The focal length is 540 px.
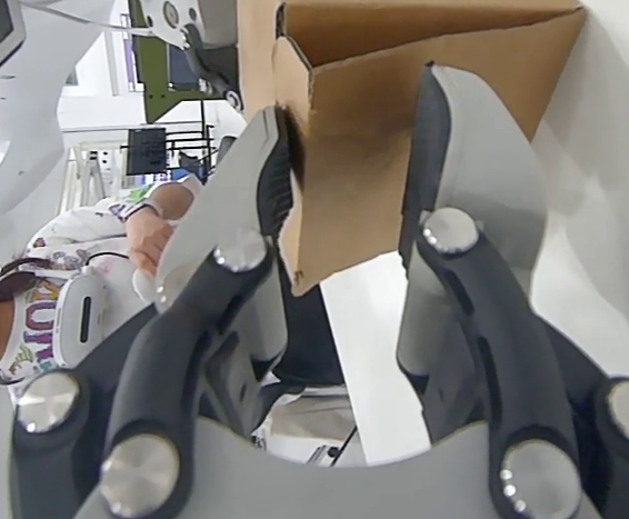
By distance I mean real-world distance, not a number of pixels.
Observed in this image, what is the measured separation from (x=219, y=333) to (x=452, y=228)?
0.126 feet

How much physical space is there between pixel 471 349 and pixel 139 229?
3.179 ft

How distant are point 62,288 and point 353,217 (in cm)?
96.9

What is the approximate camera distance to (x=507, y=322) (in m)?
0.074

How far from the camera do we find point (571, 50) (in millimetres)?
128

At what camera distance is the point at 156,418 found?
7.1cm

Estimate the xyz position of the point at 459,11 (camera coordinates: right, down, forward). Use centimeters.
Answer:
(3.4, -5.7, 11.2)

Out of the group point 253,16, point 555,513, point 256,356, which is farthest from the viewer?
point 253,16

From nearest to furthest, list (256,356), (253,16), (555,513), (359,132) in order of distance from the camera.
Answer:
(555,513), (256,356), (359,132), (253,16)

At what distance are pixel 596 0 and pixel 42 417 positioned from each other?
13.9 cm

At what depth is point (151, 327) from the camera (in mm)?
82

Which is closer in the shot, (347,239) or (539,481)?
(539,481)

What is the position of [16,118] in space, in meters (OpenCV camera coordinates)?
(-0.262, -0.121, 0.466)

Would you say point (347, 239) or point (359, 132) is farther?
point (347, 239)

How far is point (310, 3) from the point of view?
11.1 centimetres

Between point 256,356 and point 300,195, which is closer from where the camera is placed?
point 256,356

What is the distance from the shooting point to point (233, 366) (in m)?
0.090

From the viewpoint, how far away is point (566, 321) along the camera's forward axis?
16.0cm

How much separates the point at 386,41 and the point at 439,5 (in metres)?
0.015

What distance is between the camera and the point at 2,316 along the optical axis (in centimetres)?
101.9

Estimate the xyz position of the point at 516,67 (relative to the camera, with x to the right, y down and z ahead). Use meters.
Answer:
(0.052, -0.049, 0.127)

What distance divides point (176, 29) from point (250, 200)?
0.490ft

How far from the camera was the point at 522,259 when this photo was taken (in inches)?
3.60
